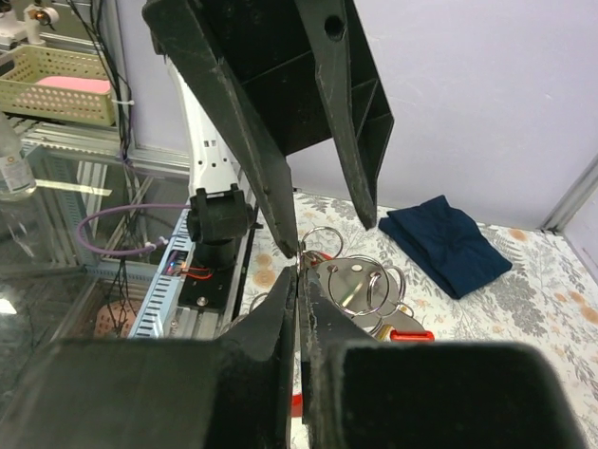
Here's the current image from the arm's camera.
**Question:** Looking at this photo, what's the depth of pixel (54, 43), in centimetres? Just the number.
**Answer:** 111.5

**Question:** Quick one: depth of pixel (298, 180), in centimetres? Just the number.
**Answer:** 87.3

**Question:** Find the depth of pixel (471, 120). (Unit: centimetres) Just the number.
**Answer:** 75.4

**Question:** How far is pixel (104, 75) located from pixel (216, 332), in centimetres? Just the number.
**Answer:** 85.5

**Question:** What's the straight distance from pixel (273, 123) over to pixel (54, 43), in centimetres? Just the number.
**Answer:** 126.2

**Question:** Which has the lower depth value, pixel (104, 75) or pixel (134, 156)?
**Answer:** pixel (134, 156)

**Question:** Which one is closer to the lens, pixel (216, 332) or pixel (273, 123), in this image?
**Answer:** pixel (273, 123)

